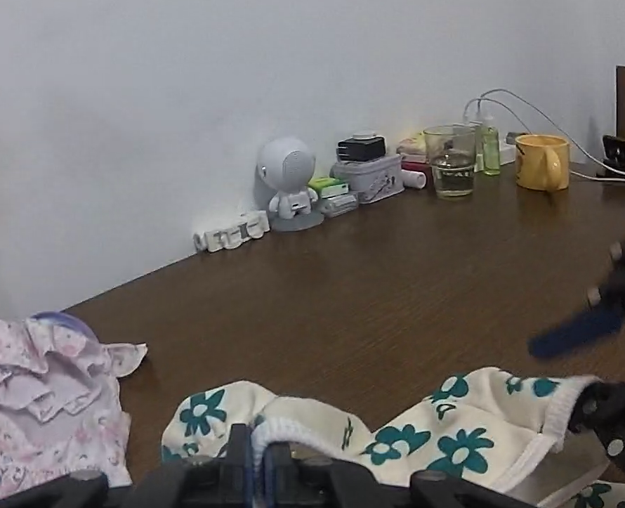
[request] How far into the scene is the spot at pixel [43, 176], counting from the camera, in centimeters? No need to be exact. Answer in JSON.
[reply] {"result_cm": 60}
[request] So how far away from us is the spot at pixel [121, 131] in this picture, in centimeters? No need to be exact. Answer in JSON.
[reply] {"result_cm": 66}
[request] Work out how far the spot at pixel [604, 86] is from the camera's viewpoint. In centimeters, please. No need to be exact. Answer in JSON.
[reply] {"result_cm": 134}
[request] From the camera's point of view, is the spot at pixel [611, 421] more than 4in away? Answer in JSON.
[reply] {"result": true}
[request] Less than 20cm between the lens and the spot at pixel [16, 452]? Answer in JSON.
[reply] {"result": false}
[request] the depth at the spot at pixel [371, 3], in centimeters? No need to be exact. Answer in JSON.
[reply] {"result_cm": 86}
